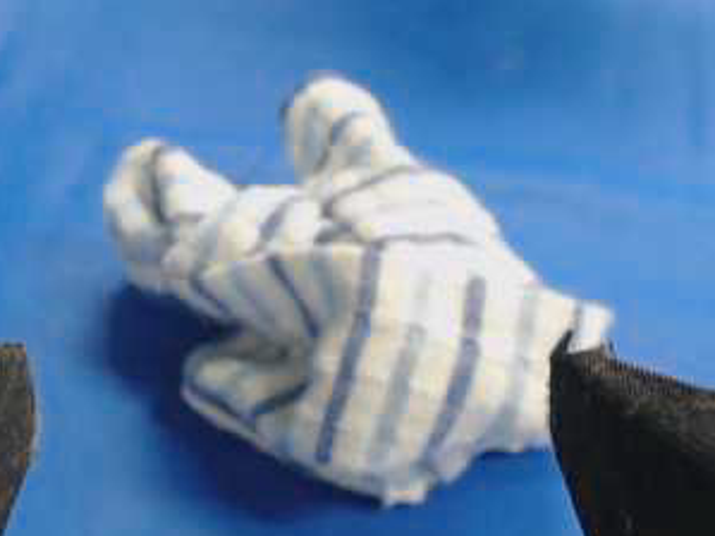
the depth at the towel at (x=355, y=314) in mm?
Somewhere near 391 mm.
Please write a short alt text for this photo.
A crumpled white striped cloth lies on a blue surface between two dark gripper fingers.
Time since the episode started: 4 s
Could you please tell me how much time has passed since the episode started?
4 s
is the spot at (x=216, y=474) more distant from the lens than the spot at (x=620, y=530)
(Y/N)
Y.
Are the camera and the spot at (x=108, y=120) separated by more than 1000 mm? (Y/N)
N.
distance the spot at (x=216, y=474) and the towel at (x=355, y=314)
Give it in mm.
Estimated: 70 mm.
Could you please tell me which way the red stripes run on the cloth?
The stripes are blue and grey, not red.
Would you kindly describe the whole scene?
A crumpled, pale cloth with stripes sits in a loose heap on a plain blue surface. Dark gripper fingers come into view at the left and right edges, and the picture is a little blurry.
